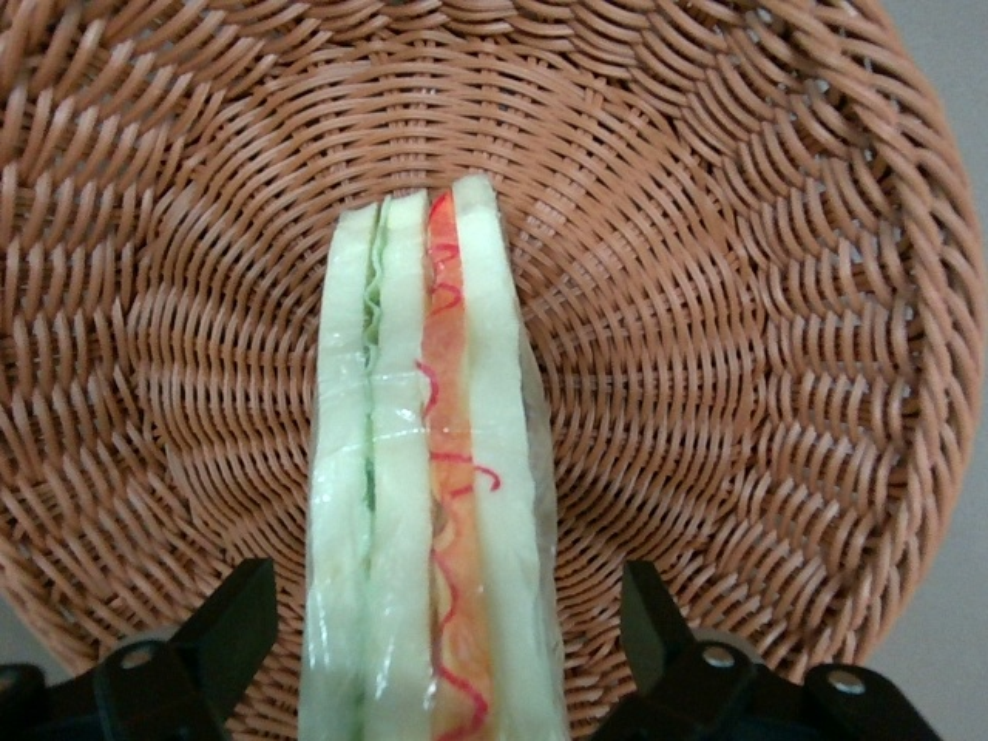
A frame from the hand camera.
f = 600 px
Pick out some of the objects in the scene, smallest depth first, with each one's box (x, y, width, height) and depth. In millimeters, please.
wrapped sandwich: [299, 176, 268, 565]; 117 mm
brown wicker basket: [0, 0, 985, 738]; 186 mm

